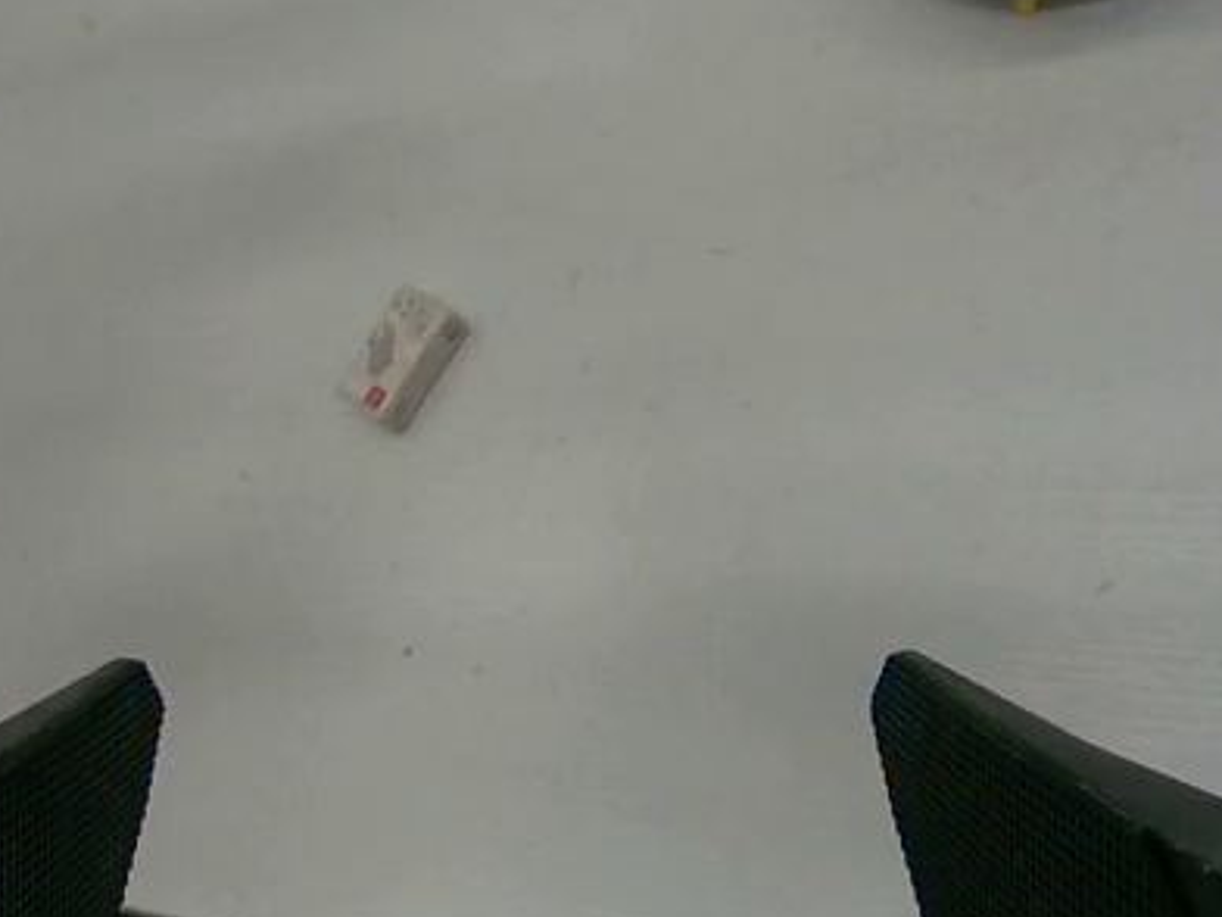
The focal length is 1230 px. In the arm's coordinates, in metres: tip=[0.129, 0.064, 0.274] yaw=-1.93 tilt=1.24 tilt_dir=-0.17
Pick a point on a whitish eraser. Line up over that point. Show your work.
Whitish eraser: pixel (422, 332)
Where the gripper would land: (940, 803)
Error right in the image ≈ -0.181 m
Error up in the image ≈ 0.191 m
Image right, in the arm's axes = (cos(yaw), sin(yaw)) = (cos(-1.93), sin(-1.93)) = (-0.352, -0.936)
Image up, in the arm's axes = (-sin(yaw), cos(yaw)) = (0.936, -0.352)
Move = error right × image right + error up × image up = -0.181 × (-0.352, -0.936) + 0.191 × (0.936, -0.352) = (0.242, 0.102) m
New position = tip + move = (0.129, 0.064) + (0.242, 0.102) = (0.371, 0.166) m
Distance to move = √(0.242² + 0.102²) = 0.263 m
Lined up already (within 0.02 m)? 0.263 ≥ 0.02, so no
